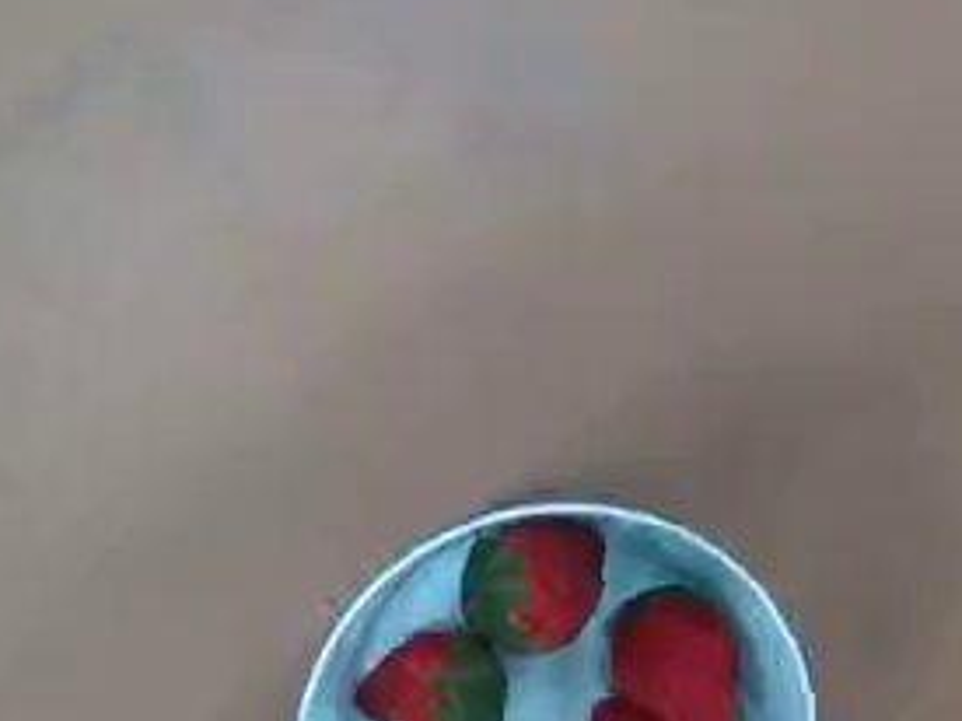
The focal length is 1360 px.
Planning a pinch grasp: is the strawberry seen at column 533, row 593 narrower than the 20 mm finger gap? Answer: No.
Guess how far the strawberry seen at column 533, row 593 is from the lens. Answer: The camera is separated from the strawberry seen at column 533, row 593 by 12.3 in.
